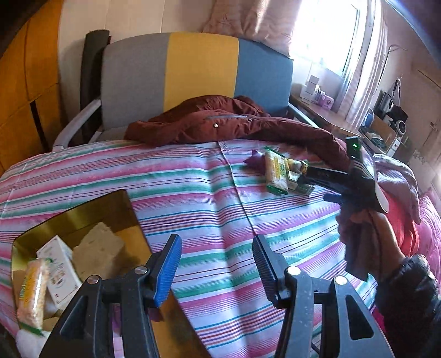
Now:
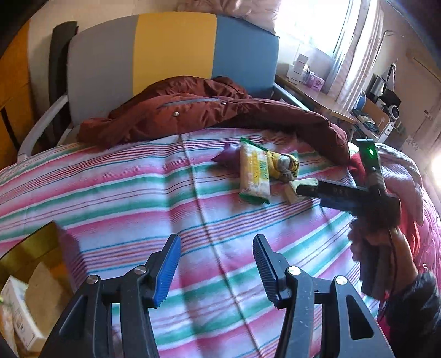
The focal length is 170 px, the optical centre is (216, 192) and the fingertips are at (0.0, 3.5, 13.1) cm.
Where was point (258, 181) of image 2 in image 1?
[279, 177]
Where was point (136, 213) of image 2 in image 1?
[188, 193]
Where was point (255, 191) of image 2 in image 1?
[277, 184]
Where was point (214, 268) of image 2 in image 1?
[249, 232]
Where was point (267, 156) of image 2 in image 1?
[284, 161]
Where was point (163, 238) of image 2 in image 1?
[210, 212]
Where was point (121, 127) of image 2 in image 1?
[172, 131]
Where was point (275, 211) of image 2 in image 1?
[291, 200]
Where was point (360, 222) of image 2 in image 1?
[346, 204]
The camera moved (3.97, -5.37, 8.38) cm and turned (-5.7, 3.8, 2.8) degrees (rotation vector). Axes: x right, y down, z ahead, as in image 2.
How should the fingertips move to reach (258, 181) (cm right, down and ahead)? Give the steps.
Match in image 1: (279, 177)
Lens distortion: too large to triangulate
Depth ≈ 25.0 cm
Right of the camera = (x − centre x) × depth / focal length = (258 − 216) × 25.0 / 170 = 6.2 cm
Down from the camera = (y − centre y) × depth / focal length = (181 − 192) × 25.0 / 170 = -1.6 cm
Offset = (right, down, depth) − fingertips = (6.2, -1.6, 25.0) − (0.0, 3.5, 13.1) = (6.2, -5.1, 11.9) cm
Would the fingertips close on that exact spot? no
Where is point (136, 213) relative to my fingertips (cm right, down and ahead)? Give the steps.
Match in image 1: (188, 193)
Lens distortion: too large to triangulate
Depth ≈ 21.2 cm
Right of the camera ≈ -11.0 cm
Down from the camera ≈ 2.9 cm
Offset = (right, down, depth) − fingertips = (-11.0, 2.9, 21.2) − (0.0, 3.5, 13.1) = (-11.0, -0.6, 8.1) cm
Would the fingertips close on that exact spot? no
